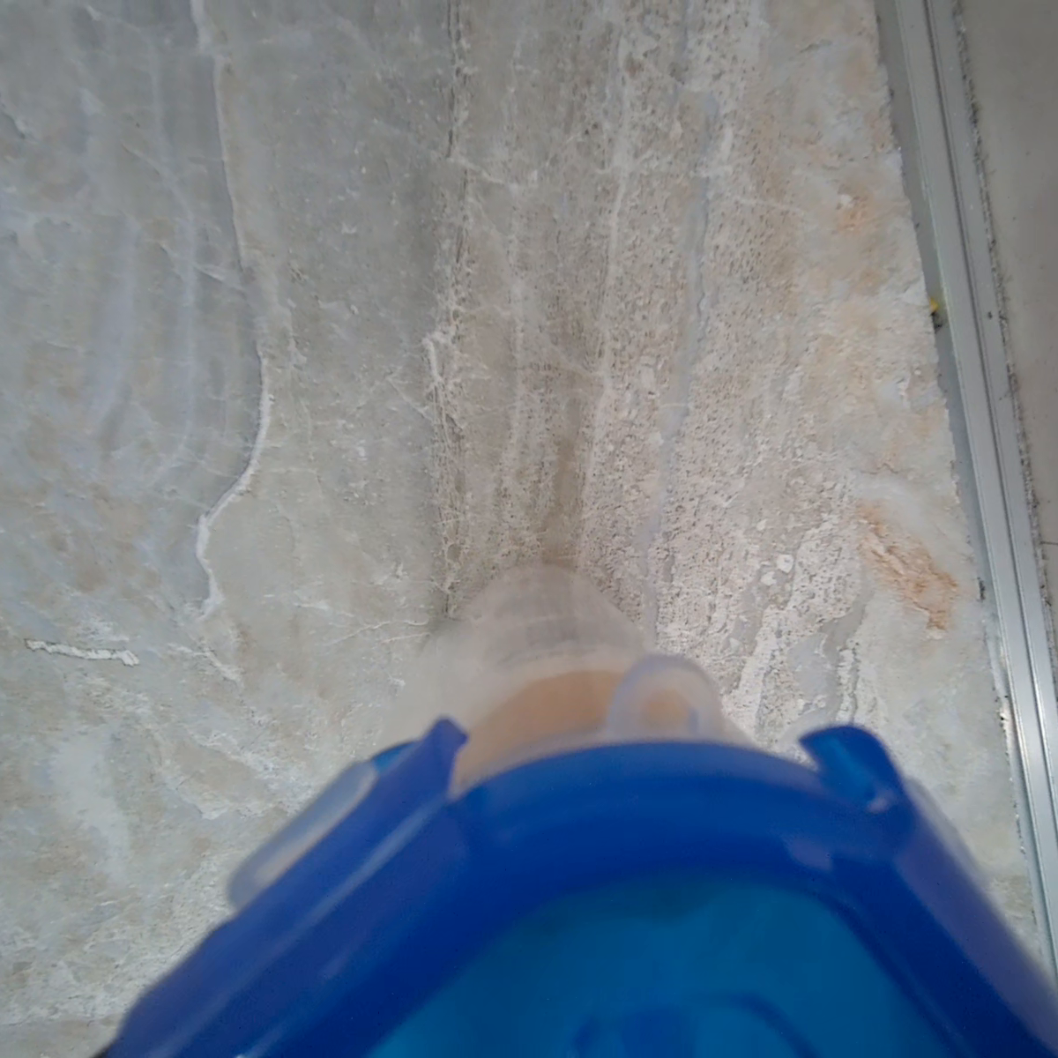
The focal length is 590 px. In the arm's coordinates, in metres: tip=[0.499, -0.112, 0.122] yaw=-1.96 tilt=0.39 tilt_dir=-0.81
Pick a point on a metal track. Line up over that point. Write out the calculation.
Metal track: at (1021, 614)
Spot straight below the gripper: (536, 698)
Gap right in the image ≈ 0.230 m
Gap up in the image ≈ 0.008 m
Image right, in the arm's axes = (cos(yaw), sin(yaw)) = (cos(-1.96), sin(-1.96)) = (-0.379, -0.925)
Image up, in the arm's axes = (-sin(yaw), cos(yaw)) = (0.925, -0.379)
Move = gap right × image right + gap up × image up = 0.230 × (-0.379, -0.925) + 0.008 × (0.925, -0.379) = (-0.080, -0.216) m
Target = tip + move = (0.499, -0.112) + (-0.080, -0.216) = (0.419, -0.328) m
Distance to move = √((-0.080)² + (-0.216)²) = 0.230 m
Lined up already (within 0.02 m)? 0.230 ≥ 0.02, so no
